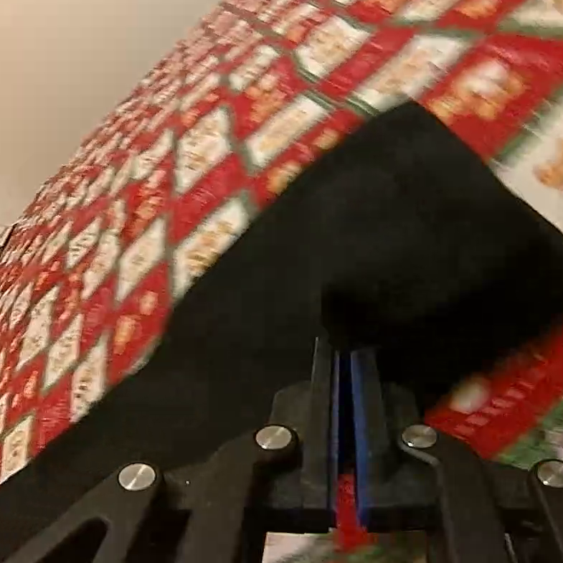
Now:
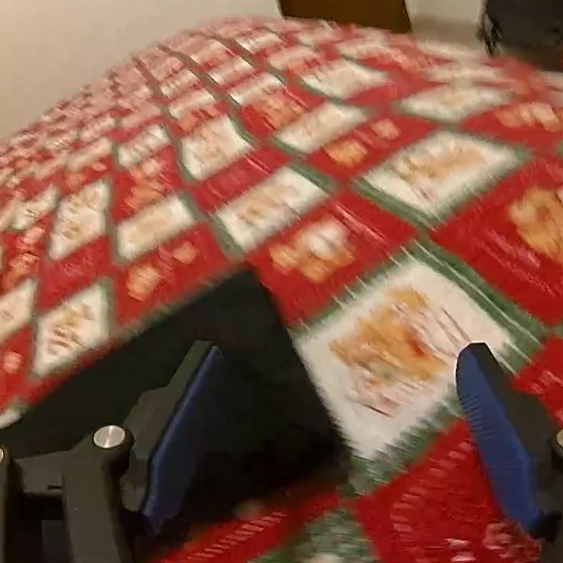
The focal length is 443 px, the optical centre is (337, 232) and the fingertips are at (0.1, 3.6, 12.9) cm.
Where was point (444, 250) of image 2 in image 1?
out of view
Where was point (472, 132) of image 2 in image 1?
out of view
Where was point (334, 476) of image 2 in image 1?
out of view
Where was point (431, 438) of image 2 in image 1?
out of view
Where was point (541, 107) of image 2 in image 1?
out of view
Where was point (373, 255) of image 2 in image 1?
[550, 78]
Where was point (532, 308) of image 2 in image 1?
out of view
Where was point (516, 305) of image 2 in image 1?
out of view
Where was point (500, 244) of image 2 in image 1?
out of view
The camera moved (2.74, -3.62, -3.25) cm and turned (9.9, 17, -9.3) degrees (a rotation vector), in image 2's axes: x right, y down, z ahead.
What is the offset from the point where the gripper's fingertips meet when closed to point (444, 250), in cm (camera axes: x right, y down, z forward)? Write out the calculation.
Match in image 1: out of view, so can't triangulate
Depth ~ 20.8 cm
Right of the camera = (x - centre x) * depth / focal length = (444 - 337) * 20.8 / 443 = 5.0 cm
Down from the camera = (y - centre y) * depth / focal length = (250 - 232) * 20.8 / 443 = 0.8 cm
From the fingertips = (right, down, depth) - fingertips = (5.0, 0.8, 20.8) - (0.1, 3.6, 12.9) = (4.9, -2.8, 7.9) cm
Between the fingers? no
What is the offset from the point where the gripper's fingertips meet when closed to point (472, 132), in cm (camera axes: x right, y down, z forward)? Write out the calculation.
Match in image 1: out of view, so can't triangulate
Depth ~ 29.9 cm
Right of the camera ~ 9.7 cm
Down from the camera ~ -7.2 cm
From the fingertips = (right, down, depth) - fingertips = (9.7, -7.2, 29.9) - (0.1, 3.6, 12.9) = (9.6, -10.8, 17.0) cm
Between the fingers? no
